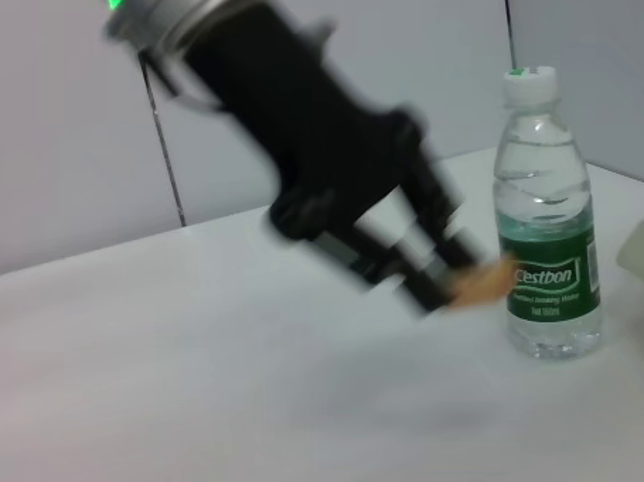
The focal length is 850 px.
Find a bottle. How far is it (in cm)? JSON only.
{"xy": [545, 236], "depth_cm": 50.6}
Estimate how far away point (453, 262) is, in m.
0.421
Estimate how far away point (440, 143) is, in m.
0.994
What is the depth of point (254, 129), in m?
0.367
